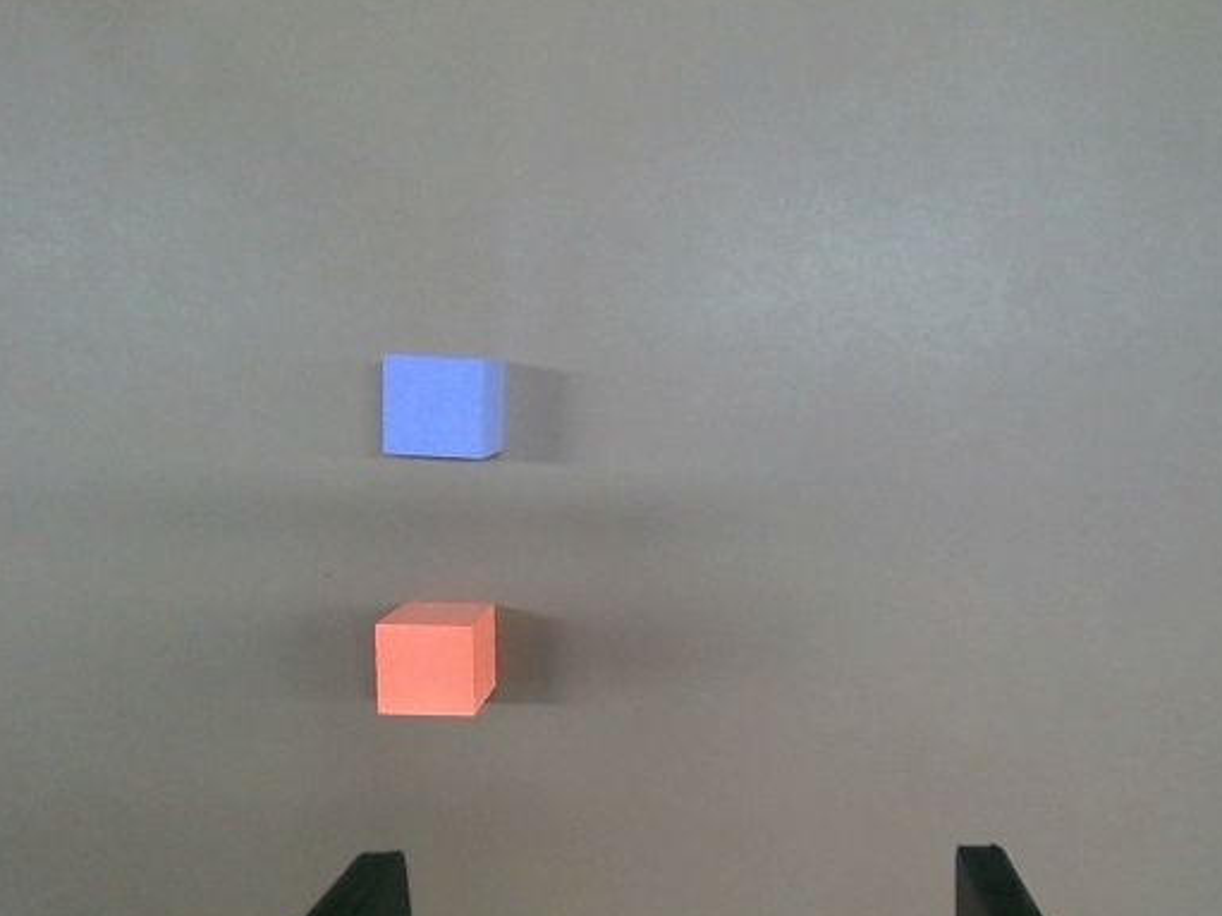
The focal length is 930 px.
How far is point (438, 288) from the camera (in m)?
0.603
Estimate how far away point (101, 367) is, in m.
0.605
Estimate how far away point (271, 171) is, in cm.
58.7
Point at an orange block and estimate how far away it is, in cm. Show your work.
Pixel: (434, 644)
Edge pixels: (376, 660), (493, 660)
Size in pixels = 493 - 376 = 117 px
True size ~ 7.3 cm
Distance = focal length * true size / size in pixels = 930 * 7.3 / 117 = 58.0 cm
